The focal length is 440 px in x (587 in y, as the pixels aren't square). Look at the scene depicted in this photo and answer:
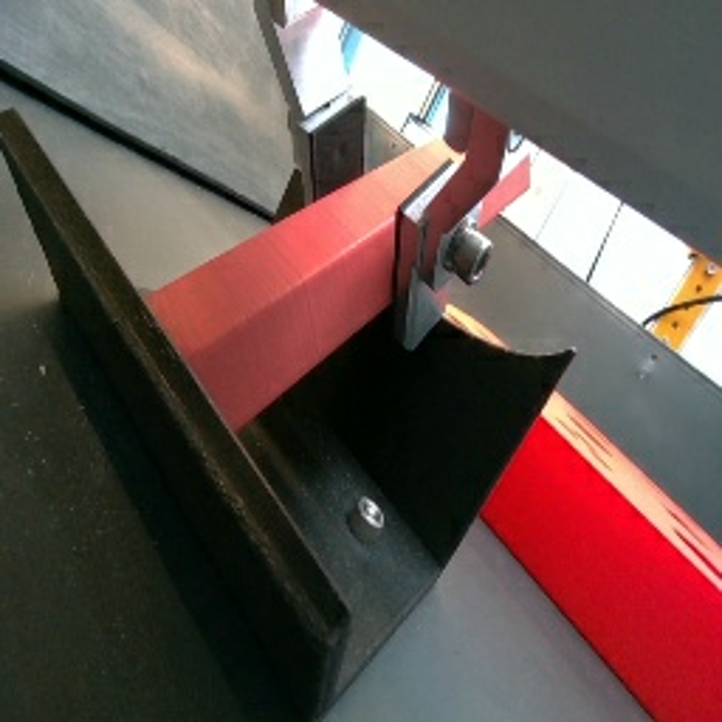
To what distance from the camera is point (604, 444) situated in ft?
1.102

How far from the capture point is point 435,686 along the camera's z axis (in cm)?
11.8

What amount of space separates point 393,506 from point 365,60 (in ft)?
11.522

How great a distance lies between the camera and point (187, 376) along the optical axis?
8.0 centimetres

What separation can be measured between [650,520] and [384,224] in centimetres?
16.0

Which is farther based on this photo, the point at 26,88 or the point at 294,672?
the point at 26,88

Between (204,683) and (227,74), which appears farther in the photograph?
(227,74)

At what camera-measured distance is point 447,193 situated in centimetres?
10.9

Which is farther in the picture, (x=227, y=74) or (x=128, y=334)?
(x=227, y=74)

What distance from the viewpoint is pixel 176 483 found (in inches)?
3.71

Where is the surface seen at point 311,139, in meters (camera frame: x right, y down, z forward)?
(-0.012, -0.049, 0.131)

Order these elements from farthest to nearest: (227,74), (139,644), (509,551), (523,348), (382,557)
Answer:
(523,348)
(227,74)
(509,551)
(382,557)
(139,644)

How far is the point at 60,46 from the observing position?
0.853 ft

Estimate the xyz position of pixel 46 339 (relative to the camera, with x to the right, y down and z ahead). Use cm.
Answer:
(-8.2, -0.4, 11.7)

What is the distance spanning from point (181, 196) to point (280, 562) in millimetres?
275

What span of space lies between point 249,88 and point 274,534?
0.415 meters

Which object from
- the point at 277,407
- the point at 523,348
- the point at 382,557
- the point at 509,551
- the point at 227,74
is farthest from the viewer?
the point at 523,348

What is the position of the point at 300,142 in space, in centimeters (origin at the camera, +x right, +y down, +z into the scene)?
(-1.6, -5.0, 13.4)

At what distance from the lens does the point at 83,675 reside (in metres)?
0.069

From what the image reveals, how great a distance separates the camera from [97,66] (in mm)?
279

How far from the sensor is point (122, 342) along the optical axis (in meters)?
0.084

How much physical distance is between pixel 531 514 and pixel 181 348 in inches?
7.15

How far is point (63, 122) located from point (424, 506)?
0.258 m
